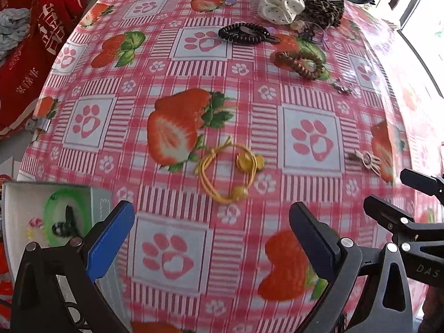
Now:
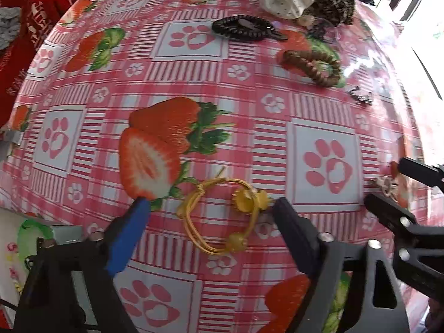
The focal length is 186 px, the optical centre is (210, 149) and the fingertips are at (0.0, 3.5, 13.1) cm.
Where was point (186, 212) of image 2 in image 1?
[202, 169]
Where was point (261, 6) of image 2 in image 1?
[259, 13]
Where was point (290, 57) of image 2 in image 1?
[281, 57]
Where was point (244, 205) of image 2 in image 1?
[245, 165]
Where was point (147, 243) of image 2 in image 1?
[169, 198]
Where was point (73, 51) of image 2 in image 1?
[97, 50]
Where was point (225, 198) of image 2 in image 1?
[231, 160]
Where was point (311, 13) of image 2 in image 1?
[302, 18]
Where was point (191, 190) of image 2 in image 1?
[205, 154]
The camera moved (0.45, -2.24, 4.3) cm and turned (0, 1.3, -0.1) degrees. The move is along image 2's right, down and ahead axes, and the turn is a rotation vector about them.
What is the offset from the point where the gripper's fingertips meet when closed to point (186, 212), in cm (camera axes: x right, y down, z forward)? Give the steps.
Match in image 1: (202, 169)
Lens distortion: too large to triangulate
Depth ~ 11.1 cm
Right of the camera ~ -1.6 cm
Down from the camera ~ 4.0 cm
From the fingertips = (right, down, depth) - fingertips = (-1.6, 4.0, 11.1) - (0.0, 3.5, 13.1) = (-1.6, 0.5, -2.0) cm
Would the fingertips close on that exact spot? yes
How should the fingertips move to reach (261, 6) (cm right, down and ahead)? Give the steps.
Match in image 1: (259, 13)
Lens distortion: too large to triangulate
Depth ~ 17.3 cm
Right of the camera ~ 6.3 cm
Down from the camera ~ -17.7 cm
From the fingertips = (right, down, depth) - fingertips = (6.3, -17.7, 17.3) - (0.0, 3.5, 13.1) = (6.3, -21.2, 4.2) cm
Would the fingertips close on that exact spot? no
